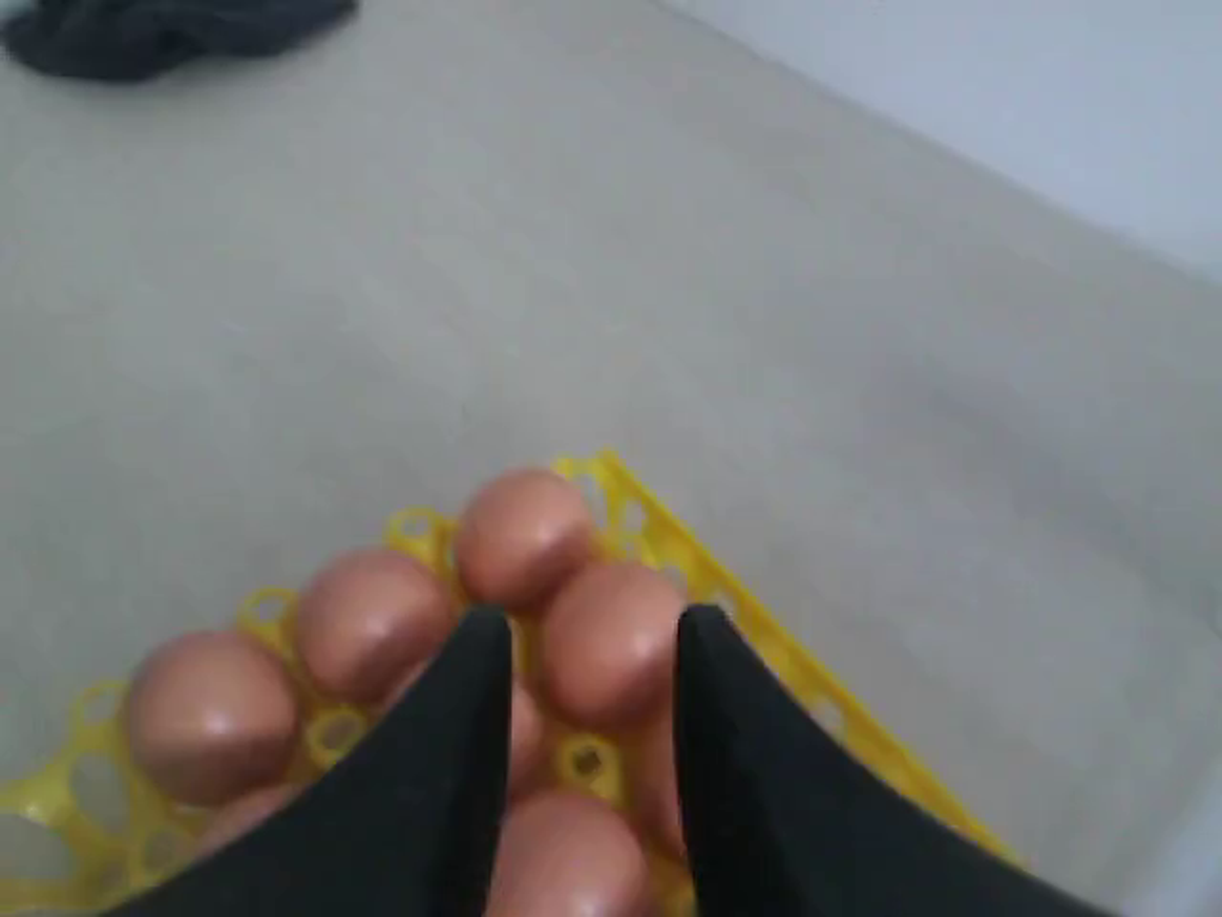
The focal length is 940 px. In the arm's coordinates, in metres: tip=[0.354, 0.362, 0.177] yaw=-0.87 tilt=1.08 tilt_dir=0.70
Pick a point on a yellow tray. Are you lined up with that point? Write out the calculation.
Yellow tray: pixel (615, 474)
Spot straight below the gripper: below the image
Offset right in the image ≈ 0.007 m
Offset up in the image ≈ 0.172 m
Image right, in the arm's axes = (cos(yaw), sin(yaw)) = (cos(-0.87), sin(-0.87)) = (0.645, -0.764)
Image up, in the arm's axes = (-sin(yaw), cos(yaw)) = (0.764, 0.645)
Move = offset right × image right + offset up × image up = 0.007 × (0.645, -0.764) + 0.172 × (0.764, 0.645) = (0.136, 0.106) m
New position = tip + move = (0.354, 0.362) + (0.136, 0.106) = (0.490, 0.468) m
Distance to move = √(0.136² + 0.106²) = 0.172 m
Lined up (within 0.02 m)? 0.172 ≥ 0.02, so no
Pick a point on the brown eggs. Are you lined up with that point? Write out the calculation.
Brown eggs: pixel (520, 535)
Spot straight below the gripper: below the image
Offset right in the image ≈ -0.023 m
Offset up in the image ≈ 0.099 m
Image right, in the arm's axes = (cos(yaw), sin(yaw)) = (cos(-0.87), sin(-0.87)) = (0.645, -0.764)
Image up, in the arm's axes = (-sin(yaw), cos(yaw)) = (0.764, 0.645)
Move = offset right × image right + offset up × image up = -0.023 × (0.645, -0.764) + 0.099 × (0.764, 0.645) = (0.061, 0.081) m
New position = tip + move = (0.354, 0.362) + (0.061, 0.081) = (0.415, 0.443) m
Distance to move = √(0.061² + 0.081²) = 0.101 m
Lined up (within 0.02 m)? 0.101 ≥ 0.02, so no
